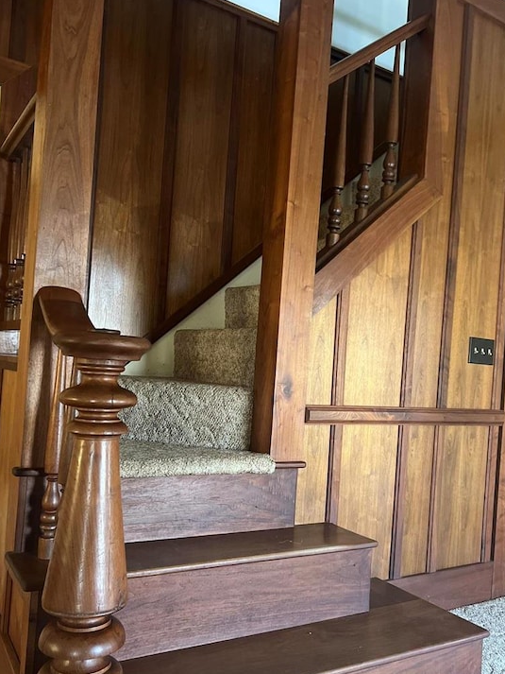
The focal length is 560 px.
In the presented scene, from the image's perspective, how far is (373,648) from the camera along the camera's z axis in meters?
1.48

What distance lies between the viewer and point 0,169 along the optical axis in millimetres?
2287

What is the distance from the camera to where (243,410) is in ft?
6.32

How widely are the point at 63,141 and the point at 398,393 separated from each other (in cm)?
150

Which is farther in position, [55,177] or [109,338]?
[55,177]

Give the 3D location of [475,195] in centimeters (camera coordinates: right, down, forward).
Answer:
(98, -62, 244)

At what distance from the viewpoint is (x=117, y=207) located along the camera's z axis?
275 cm

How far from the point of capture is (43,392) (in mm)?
1493

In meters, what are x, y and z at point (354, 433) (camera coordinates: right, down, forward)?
(0.39, 0.37, 2.12)

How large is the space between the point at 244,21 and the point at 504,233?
5.86 feet

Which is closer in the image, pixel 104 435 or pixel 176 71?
pixel 104 435

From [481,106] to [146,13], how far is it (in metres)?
1.67

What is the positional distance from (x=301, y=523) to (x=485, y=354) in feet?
3.79

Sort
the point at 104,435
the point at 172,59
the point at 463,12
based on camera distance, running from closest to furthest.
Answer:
the point at 104,435 < the point at 463,12 < the point at 172,59

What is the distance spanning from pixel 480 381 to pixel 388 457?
607 mm

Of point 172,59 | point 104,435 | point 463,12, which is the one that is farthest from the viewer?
point 172,59

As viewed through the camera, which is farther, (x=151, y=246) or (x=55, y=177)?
(x=151, y=246)

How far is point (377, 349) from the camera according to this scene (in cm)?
218

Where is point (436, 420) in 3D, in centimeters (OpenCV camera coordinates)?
(77, 35, 231)

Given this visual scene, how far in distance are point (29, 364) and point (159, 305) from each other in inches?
54.6

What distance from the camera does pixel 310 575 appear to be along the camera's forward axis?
5.28 ft

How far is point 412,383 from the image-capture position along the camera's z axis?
2.26 meters

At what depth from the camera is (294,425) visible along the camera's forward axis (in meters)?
1.89
